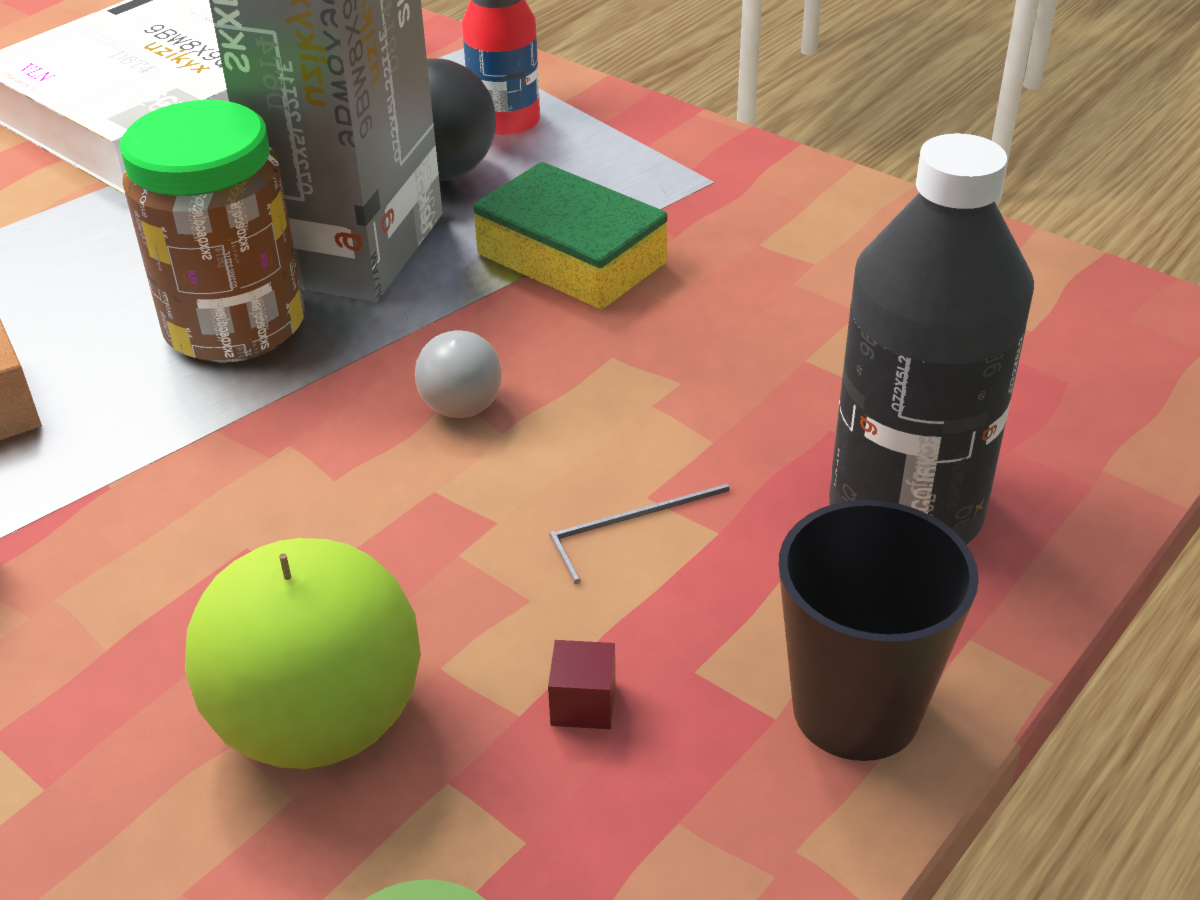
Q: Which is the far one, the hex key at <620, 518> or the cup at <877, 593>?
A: The hex key
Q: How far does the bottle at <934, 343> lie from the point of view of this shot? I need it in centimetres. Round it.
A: 54 cm
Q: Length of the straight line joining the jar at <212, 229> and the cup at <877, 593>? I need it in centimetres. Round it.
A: 34 cm
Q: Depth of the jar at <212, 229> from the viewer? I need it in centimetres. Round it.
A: 66 cm
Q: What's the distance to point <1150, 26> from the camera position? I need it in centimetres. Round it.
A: 260 cm
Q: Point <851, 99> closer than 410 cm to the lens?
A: Yep
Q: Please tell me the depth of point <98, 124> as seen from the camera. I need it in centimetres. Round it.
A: 82 cm
